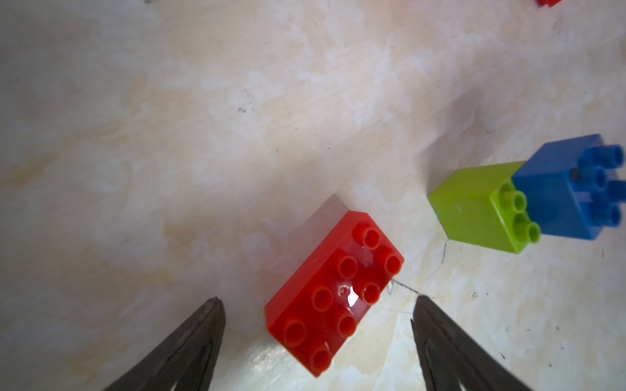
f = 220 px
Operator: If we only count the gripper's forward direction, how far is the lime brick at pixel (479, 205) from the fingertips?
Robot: 3.1 centimetres forward.
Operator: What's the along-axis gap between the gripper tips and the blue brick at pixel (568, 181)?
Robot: 1.6 centimetres more.
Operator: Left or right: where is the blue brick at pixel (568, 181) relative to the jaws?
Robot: Right!
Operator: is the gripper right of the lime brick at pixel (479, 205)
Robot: no
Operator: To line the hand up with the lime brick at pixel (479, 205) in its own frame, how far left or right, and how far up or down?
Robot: Move 8.1 centimetres right and 3.1 centimetres up.
